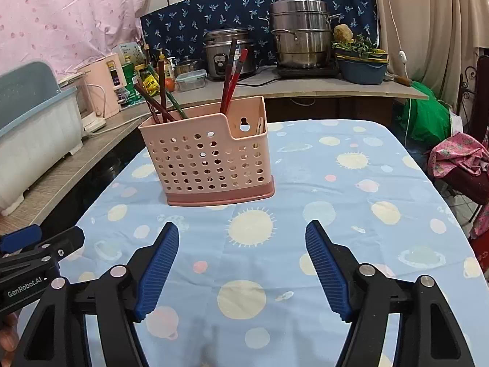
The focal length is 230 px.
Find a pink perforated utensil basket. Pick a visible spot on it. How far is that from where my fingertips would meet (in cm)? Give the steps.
Where the fingertips would meet: at (244, 231), depth ≈ 12.9 cm
Pink perforated utensil basket: at (211, 156), depth ≈ 31.5 cm
Forward = object depth - fingertip depth = 31.5 - 12.9 = 18.6 cm
Right of the fingertips ≈ -4.4 cm
Down from the fingertips ≈ -5.3 cm
Straight-line distance = √(forward² + right² + down²) = √(18.6² + (-4.4)² + (-5.3)²) = 19.8 cm
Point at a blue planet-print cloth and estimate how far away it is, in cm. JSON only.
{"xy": [243, 321], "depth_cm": 19.4}
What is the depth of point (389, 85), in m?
0.759
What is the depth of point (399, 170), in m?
0.344
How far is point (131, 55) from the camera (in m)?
1.111
